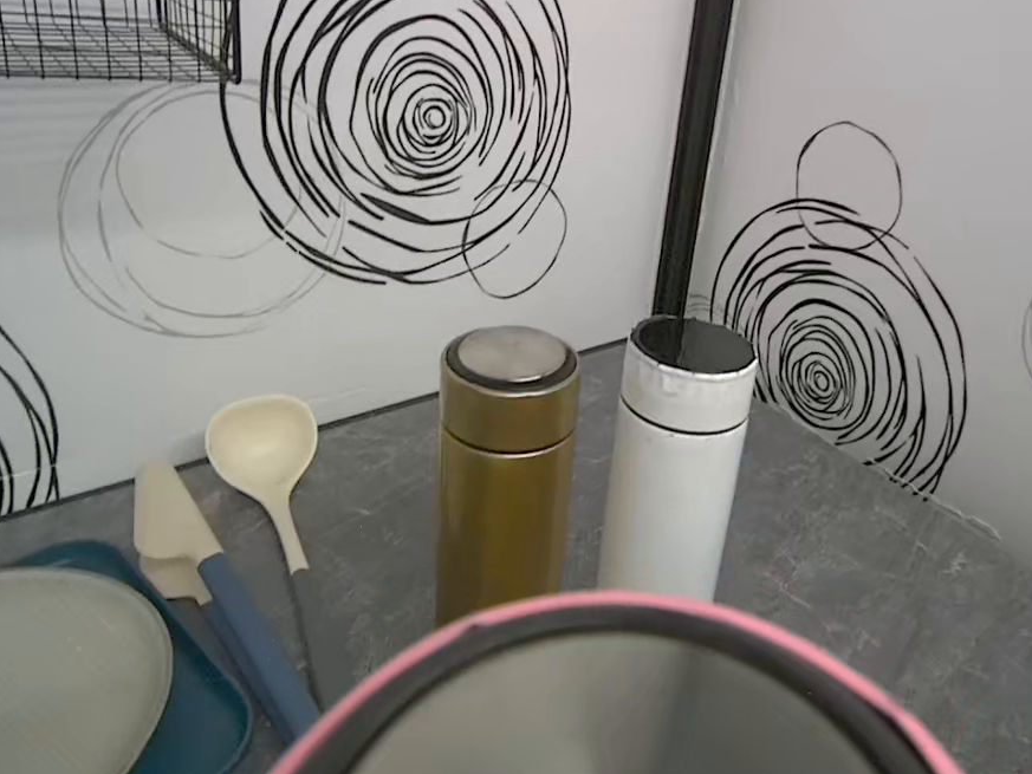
Operator: Test: the lid at pixel (506, 368) width greater than 2 centimetres?
Robot: yes
Operator: Determine the distance from the lid at pixel (506, 368) to the black bar at pixel (695, 96). In cm, please.
Robot: 58.5 centimetres
